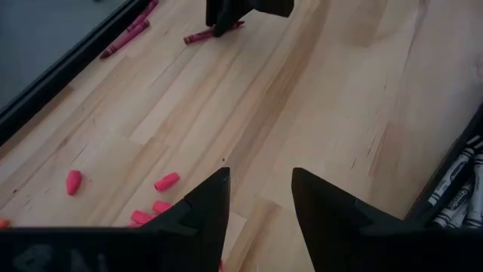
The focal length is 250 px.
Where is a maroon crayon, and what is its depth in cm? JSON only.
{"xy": [116, 45], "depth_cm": 35.0}
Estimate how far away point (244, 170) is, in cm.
25.2
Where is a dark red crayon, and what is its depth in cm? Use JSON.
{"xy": [204, 35], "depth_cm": 35.4}
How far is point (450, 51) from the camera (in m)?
0.311
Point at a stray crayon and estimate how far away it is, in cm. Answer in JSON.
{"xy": [466, 153], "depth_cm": 23.5}
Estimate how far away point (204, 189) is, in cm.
8.2
